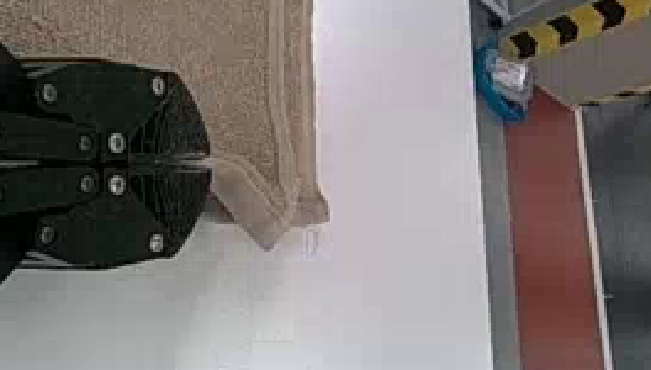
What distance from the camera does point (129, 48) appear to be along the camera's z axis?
0.235 meters

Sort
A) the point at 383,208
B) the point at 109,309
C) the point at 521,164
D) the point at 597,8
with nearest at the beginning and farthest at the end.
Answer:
the point at 109,309 < the point at 383,208 < the point at 597,8 < the point at 521,164

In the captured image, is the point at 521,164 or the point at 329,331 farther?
the point at 521,164

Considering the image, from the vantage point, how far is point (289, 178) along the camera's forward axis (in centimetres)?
27.5

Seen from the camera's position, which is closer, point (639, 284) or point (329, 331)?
point (329, 331)

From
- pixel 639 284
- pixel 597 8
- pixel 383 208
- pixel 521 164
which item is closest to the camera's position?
pixel 383 208

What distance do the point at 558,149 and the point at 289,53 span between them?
2.591 m

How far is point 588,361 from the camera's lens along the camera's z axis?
236.0cm

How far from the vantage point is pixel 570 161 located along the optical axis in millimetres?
2664

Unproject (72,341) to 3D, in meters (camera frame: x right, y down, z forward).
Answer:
(-0.089, 0.056, 0.205)

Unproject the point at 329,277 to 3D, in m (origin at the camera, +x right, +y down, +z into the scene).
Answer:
(0.003, 0.050, 0.294)

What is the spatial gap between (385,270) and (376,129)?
9.0 cm

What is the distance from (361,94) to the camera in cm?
34.3

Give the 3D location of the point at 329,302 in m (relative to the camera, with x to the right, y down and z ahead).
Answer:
(0.003, 0.062, 0.291)

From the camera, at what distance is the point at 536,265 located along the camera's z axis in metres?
2.169

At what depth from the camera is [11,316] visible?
0.194 m

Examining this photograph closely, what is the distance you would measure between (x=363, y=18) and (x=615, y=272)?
2.996 m

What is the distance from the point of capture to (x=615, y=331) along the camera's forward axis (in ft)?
8.737

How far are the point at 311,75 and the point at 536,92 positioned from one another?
2473 millimetres

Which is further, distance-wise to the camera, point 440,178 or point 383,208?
point 440,178

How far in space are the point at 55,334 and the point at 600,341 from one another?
110.21 inches

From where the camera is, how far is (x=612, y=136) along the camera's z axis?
328.6 cm

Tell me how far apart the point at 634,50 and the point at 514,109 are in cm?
62.9
